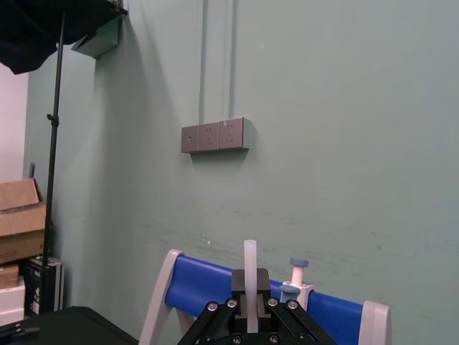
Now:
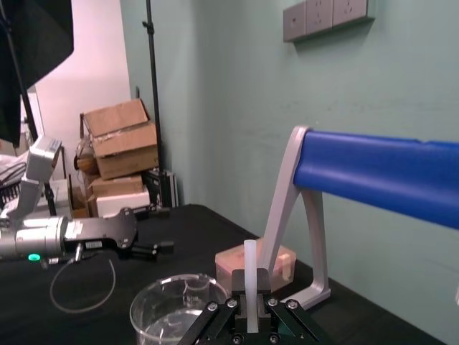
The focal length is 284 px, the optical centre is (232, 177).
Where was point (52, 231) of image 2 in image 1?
out of view
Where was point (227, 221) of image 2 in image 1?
[112, 326]
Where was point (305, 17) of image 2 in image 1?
[199, 138]
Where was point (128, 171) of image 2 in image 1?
[3, 260]
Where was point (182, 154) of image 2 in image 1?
[75, 241]
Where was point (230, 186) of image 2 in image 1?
[125, 280]
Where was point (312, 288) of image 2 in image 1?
out of view
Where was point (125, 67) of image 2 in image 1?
[21, 141]
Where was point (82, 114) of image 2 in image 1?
out of view
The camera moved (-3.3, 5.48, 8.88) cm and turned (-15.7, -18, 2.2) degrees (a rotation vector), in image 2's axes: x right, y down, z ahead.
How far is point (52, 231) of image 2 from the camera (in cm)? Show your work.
Same point in image 1: out of view, so can't triangulate
Depth by eye ≈ 37.7 cm
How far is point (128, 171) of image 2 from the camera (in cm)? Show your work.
Same point in image 1: (3, 260)
Lens distortion: small
Corrected for the turn = (3, 260) rotated by (15.7, 18, -2.2) degrees = (131, 178)
Shift in y = 178 - 171 = 7 px, too small to triangulate
Depth by eye ≈ 182.4 cm
